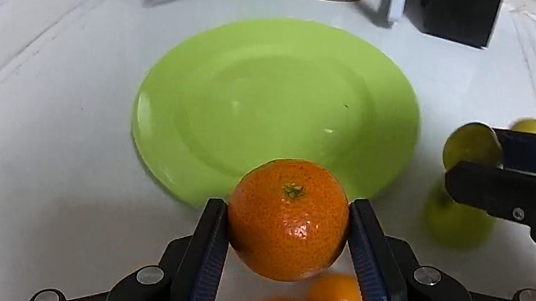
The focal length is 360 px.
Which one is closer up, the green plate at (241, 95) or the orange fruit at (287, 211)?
orange fruit
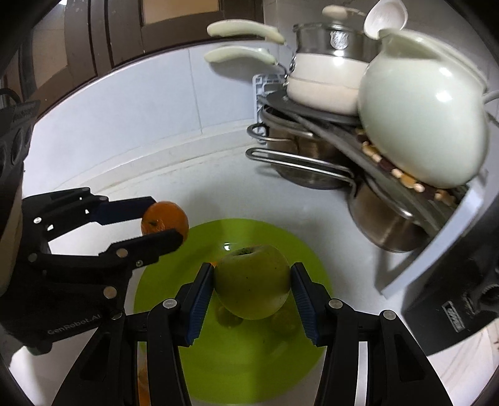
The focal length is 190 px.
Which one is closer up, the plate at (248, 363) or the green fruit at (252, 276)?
green fruit
